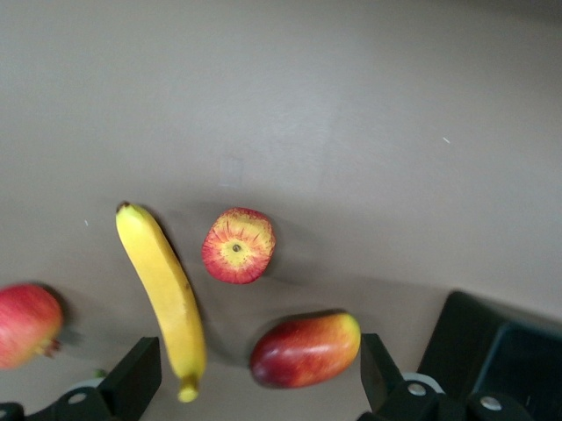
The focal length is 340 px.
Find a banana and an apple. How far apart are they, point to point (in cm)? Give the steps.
Banana: at (153, 258), depth: about 33.6 cm
Apple: at (239, 245), depth: about 31.2 cm
Difference in the image plane: about 9.0 cm
Depth difference = 33.6 - 31.2 = 2.4 cm
Distance = sqrt(difference in the image plane^2 + depth difference^2) = sqrt(9.0^2 + 2.4^2) = 9.3 cm
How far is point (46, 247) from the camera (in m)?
0.370
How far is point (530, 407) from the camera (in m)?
0.405
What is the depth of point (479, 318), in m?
0.321
